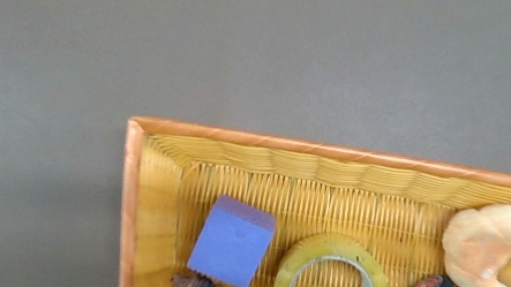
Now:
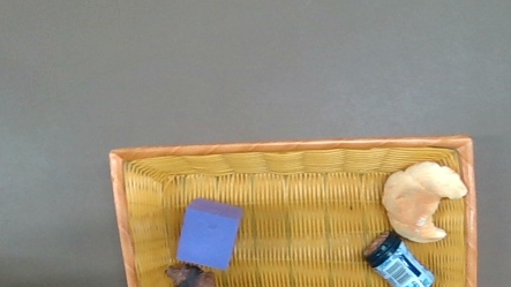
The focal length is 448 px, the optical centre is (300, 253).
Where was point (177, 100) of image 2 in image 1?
[220, 72]
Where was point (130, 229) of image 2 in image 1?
[136, 220]
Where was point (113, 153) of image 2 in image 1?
[134, 121]
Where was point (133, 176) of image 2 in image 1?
[151, 154]
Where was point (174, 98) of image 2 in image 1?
[217, 68]
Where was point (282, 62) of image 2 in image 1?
[355, 53]
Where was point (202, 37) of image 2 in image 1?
[266, 2]
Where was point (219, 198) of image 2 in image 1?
[249, 200]
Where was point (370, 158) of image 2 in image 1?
[441, 187]
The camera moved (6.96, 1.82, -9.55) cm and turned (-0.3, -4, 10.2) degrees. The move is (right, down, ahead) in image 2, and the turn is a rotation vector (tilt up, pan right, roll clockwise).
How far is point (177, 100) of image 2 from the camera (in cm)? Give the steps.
Same point in image 1: (220, 72)
Lens distortion: small
Without the rotation = (220, 72) rotated by (0.3, 4, -10.2) degrees = (221, 86)
Shift in x = 221 − 177 = 44 px
Pixels from centre = 221 − 300 = -79 px
Depth = (focal length × move right − pixels from centre × move ahead) / shift = (448 × 6.96 − (-79) × (-9.55)) / 44 = (3118.08 − 754.45) / 44 = 2363.63 / 44 = 53.7 cm
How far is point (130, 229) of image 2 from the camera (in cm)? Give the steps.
Same point in image 1: (136, 220)
Lens distortion: small
Without the rotation = (136, 220) rotated by (0.3, 4, -10.2) degrees = (167, 245)
Shift in x = 167 − 130 = 37 px
Pixels from centre = 167 − 300 = -133 px
Depth = (focal length × move right − pixels from centre × move ahead) / shift = (448 × 6.96 − (-133) × (-9.55)) / 37 = (3118.08 − 1270.15) / 37 = 1847.93 / 37 = 49.9 cm
